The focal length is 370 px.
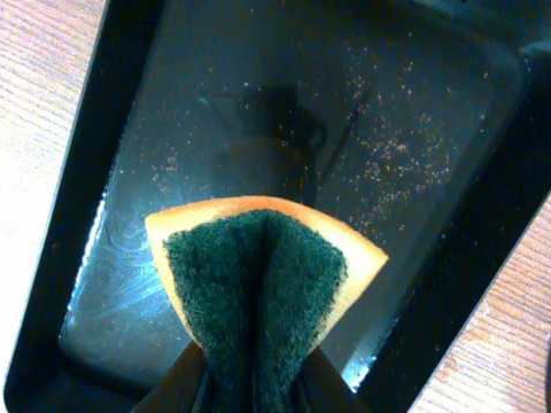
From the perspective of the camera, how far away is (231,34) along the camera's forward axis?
171 millimetres

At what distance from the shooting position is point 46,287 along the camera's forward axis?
0.170m

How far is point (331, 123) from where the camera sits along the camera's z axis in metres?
0.183

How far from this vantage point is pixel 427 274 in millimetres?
201

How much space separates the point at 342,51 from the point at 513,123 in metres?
0.089

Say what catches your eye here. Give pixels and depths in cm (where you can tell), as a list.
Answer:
- glossy black rectangular tray (400,93): 18.1 cm
- rough green-faced sponge (255,286)

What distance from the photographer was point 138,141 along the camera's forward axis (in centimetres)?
18.1

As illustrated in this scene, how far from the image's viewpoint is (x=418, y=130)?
185 millimetres

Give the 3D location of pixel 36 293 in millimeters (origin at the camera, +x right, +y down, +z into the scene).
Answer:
(-110, 40, 163)

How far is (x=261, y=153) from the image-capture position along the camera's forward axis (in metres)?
0.185

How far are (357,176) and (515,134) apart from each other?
74 mm

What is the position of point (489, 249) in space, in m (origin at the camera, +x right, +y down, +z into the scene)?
(0.094, 0.019, 0.170)

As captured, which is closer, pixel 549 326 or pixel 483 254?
pixel 483 254

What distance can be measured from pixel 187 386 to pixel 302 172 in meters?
0.138

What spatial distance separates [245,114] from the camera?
0.591 feet

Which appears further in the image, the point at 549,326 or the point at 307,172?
the point at 549,326

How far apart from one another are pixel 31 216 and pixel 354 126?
0.175 meters
